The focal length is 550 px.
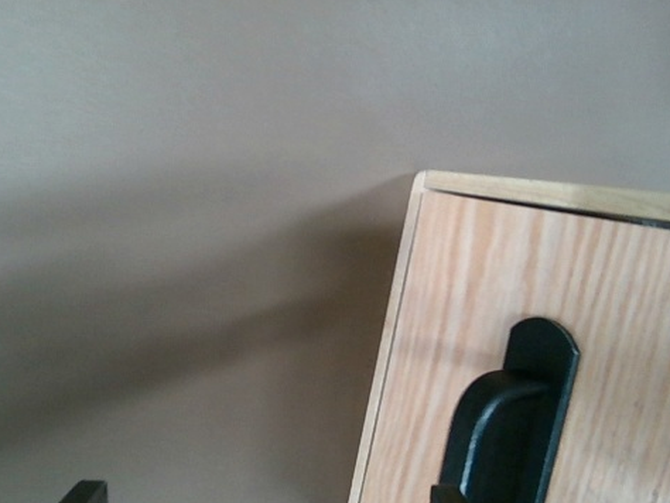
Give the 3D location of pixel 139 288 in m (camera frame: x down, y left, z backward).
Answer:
(0.026, 0.138, -0.377)

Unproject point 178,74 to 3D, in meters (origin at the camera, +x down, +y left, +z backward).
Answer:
(-0.117, 0.104, -0.367)

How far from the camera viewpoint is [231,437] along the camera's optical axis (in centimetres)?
43.7

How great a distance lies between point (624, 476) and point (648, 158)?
492 mm

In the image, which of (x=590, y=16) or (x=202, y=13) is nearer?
(x=202, y=13)

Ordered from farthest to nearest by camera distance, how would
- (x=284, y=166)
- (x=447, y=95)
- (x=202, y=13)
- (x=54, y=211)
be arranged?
(x=447, y=95) → (x=284, y=166) → (x=202, y=13) → (x=54, y=211)

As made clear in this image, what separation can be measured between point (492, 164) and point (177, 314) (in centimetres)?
32.2

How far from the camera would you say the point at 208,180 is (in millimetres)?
390

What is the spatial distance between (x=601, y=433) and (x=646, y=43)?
19.37 inches

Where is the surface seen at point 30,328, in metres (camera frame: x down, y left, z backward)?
(0.050, 0.199, -0.343)

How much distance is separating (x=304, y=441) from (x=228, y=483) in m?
0.08

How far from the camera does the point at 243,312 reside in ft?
1.39

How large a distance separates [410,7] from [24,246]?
33.9cm

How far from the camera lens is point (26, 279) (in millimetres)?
337

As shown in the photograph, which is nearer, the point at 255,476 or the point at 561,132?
the point at 255,476

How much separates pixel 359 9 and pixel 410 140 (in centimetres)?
11.1

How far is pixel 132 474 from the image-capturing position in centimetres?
39.6

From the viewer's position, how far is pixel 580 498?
0.29 metres

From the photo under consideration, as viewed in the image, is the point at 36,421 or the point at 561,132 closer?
the point at 36,421

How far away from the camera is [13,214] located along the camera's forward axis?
0.33 m

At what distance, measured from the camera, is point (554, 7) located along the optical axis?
0.54 m

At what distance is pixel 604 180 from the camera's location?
62.6 centimetres

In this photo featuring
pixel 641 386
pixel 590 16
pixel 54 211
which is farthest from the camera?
pixel 590 16
